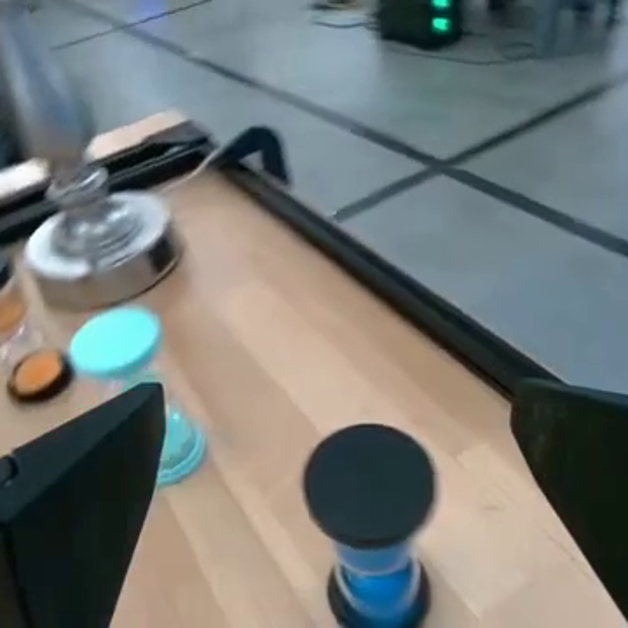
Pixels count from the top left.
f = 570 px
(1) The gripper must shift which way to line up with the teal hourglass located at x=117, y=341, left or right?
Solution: left
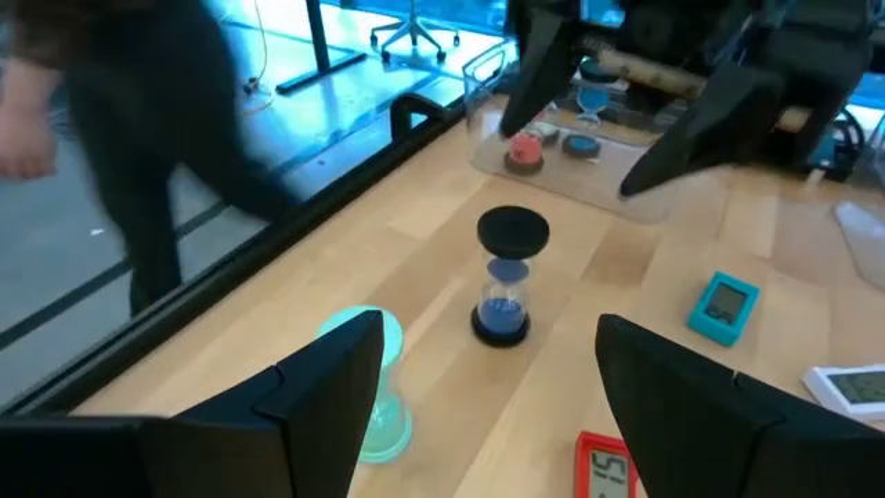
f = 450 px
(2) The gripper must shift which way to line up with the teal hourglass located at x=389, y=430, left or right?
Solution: left
